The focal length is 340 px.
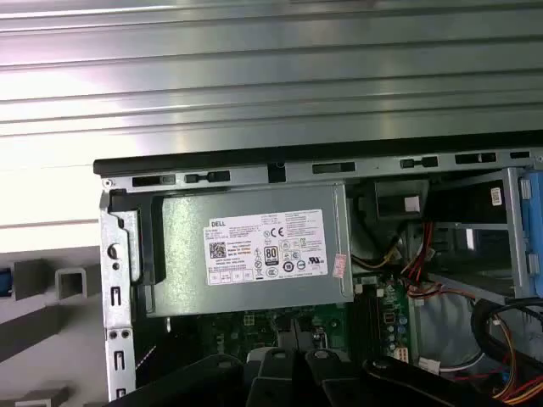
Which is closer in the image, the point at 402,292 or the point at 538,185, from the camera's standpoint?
the point at 538,185

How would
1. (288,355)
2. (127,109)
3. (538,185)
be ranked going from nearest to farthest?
(288,355) → (538,185) → (127,109)

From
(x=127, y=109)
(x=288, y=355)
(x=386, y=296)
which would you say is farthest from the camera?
(x=127, y=109)

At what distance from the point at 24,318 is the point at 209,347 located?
0.177m

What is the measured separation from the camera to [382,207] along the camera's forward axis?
22.1 cm

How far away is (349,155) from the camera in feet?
0.685

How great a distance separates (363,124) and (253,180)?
0.221m

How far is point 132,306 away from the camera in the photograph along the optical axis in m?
0.200

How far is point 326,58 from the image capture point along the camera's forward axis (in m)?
0.382

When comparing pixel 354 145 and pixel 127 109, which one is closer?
pixel 354 145

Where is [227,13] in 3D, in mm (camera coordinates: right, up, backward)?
(-50, 223, -382)

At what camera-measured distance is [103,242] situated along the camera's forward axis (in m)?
0.199

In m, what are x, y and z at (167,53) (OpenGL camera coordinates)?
(-0.118, 0.175, -0.379)

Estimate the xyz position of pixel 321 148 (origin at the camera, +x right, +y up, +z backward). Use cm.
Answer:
(3.1, 3.6, -20.8)

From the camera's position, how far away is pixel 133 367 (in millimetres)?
196

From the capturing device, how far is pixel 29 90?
0.375m

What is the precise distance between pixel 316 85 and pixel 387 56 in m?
0.090

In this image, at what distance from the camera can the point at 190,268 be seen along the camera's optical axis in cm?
21.3

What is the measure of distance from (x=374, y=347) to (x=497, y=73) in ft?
1.117

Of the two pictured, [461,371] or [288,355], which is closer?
[288,355]

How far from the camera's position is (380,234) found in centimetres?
36.6

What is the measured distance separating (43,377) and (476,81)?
582 millimetres
